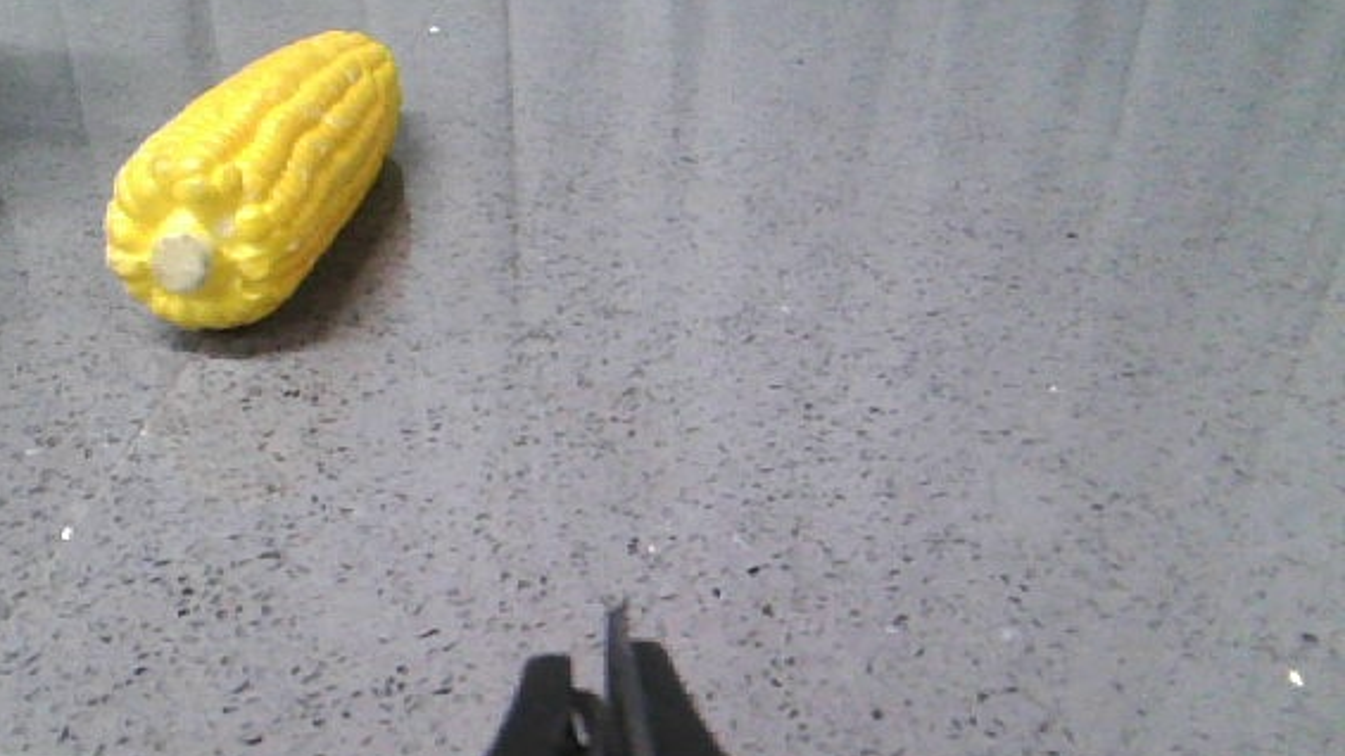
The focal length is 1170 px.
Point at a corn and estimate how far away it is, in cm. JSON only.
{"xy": [257, 177], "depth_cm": 27.5}
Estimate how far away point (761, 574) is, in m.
0.221
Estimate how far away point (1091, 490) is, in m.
0.243
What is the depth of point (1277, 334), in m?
0.300
